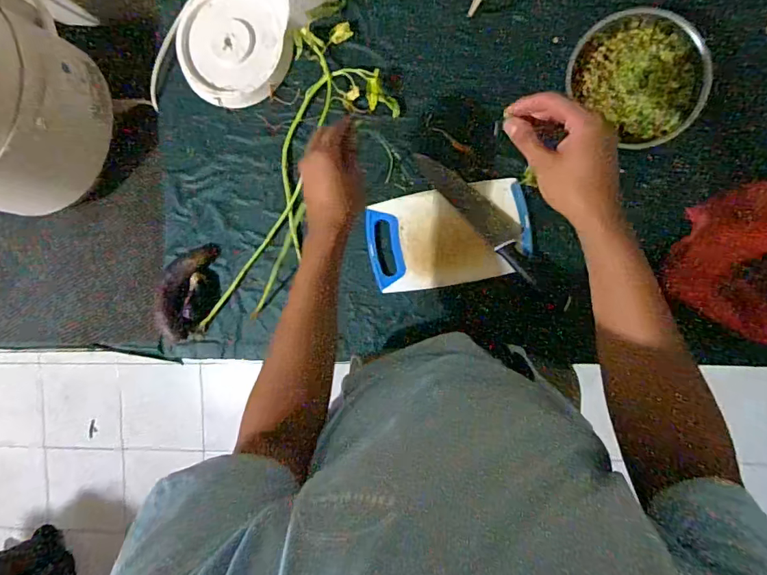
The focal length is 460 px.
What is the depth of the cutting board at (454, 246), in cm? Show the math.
Edges: (367, 250), (529, 223)
True size ≈ 24.7 cm
Apparent size = √((529 − 367)² + (250 − 223)²) = 164 px
Distance from the camera = focal length × true size ÷ apparent size = 460 × 24.7 ÷ 164 = 69.3 cm
